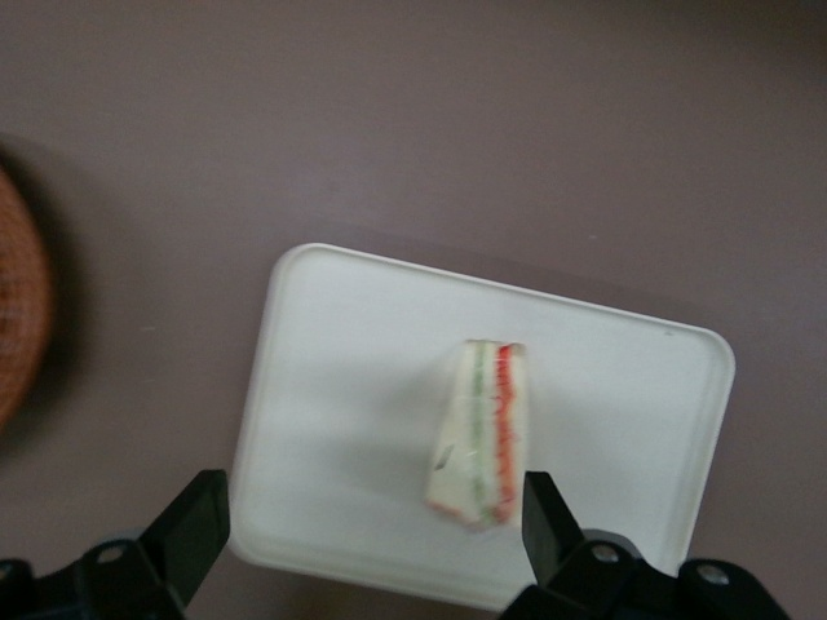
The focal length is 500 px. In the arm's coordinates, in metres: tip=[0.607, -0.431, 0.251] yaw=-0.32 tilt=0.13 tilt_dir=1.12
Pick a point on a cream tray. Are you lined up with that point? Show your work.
Cream tray: pixel (349, 376)
Spot straight below the gripper: (395, 369)
Gap right in the image ≈ -0.036 m
Gap up in the image ≈ -0.005 m
Image right, in the arm's axes = (cos(yaw), sin(yaw)) = (cos(-0.32), sin(-0.32)) = (0.949, -0.315)
Image up, in the arm's axes = (-sin(yaw), cos(yaw)) = (0.315, 0.949)
Move = gap right * image right + gap up * image up = -0.036 * (0.949, -0.315) + (-0.005) * (0.315, 0.949) = (-0.036, 0.007) m
Goal = tip + move = (0.607, -0.431) + (-0.036, 0.007) = (0.571, -0.424) m
Length of the move = sqrt((-0.036)^2 + 0.007^2) = 0.037 m
Lined up (within 0.02 m)? 0.037 >= 0.02, so no
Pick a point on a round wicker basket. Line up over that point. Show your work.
Round wicker basket: pixel (17, 310)
Spot straight below the gripper: (395, 369)
Gap right in the image ≈ -0.260 m
Gap up in the image ≈ 0.052 m
Image right, in the arm's axes = (cos(yaw), sin(yaw)) = (cos(-0.32), sin(-0.32)) = (0.949, -0.315)
Image up, in the arm's axes = (-sin(yaw), cos(yaw)) = (0.315, 0.949)
Move = gap right * image right + gap up * image up = -0.260 * (0.949, -0.315) + 0.052 * (0.315, 0.949) = (-0.230, 0.131) m
Goal = tip + move = (0.607, -0.431) + (-0.230, 0.131) = (0.377, -0.300) m
Length of the move = sqrt((-0.230)^2 + 0.131^2) = 0.265 m
Lined up to begin with (within 0.02 m)? 0.265 >= 0.02, so no
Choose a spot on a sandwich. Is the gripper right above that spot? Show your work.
Sandwich: pixel (485, 433)
Spot straight below the gripper: (395, 369)
Gap right in the image ≈ 0.073 m
Gap up in the image ≈ -0.053 m
Image right, in the arm's axes = (cos(yaw), sin(yaw)) = (cos(-0.32), sin(-0.32)) = (0.949, -0.315)
Image up, in the arm's axes = (-sin(yaw), cos(yaw)) = (0.315, 0.949)
Move = gap right * image right + gap up * image up = 0.073 * (0.949, -0.315) + (-0.053) * (0.315, 0.949) = (0.053, -0.073) m
Goal = tip + move = (0.607, -0.431) + (0.053, -0.073) = (0.660, -0.504) m
Length of the move = sqrt(0.053^2 + (-0.073)^2) = 0.090 m
Lined up (within 0.02 m)? 0.090 >= 0.02, so no
